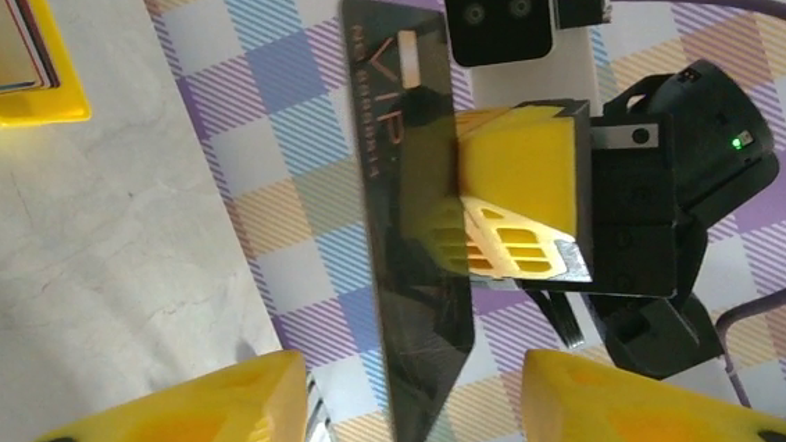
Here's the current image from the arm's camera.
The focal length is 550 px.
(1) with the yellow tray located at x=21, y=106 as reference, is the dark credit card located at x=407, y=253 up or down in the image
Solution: down
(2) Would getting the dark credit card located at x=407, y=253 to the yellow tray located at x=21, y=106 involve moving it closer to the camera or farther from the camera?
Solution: farther
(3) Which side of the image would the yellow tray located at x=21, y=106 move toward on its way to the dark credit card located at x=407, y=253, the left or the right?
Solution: right
